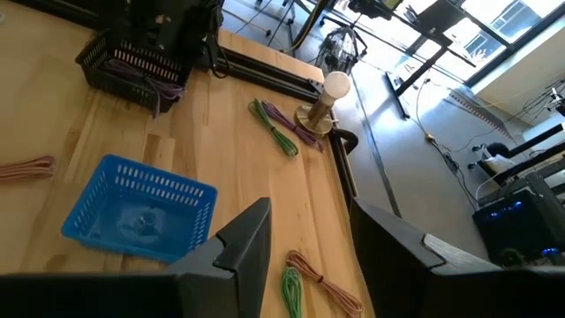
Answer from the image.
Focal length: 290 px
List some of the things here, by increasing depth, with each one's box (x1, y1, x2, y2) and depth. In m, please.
1. orange cable bundle: [0, 155, 55, 182], 0.370 m
2. blue plastic basket: [62, 155, 217, 262], 0.399 m
3. green cable bundle: [282, 267, 302, 318], 0.449 m
4. orange cable bundle: [286, 250, 363, 318], 0.478 m
5. purple cable bundle: [102, 58, 184, 118], 0.479 m
6. black plastic basket: [75, 31, 192, 112], 0.551 m
7. green cable bundle: [249, 99, 298, 156], 0.647 m
8. purple cable bundle: [261, 101, 323, 152], 0.663 m

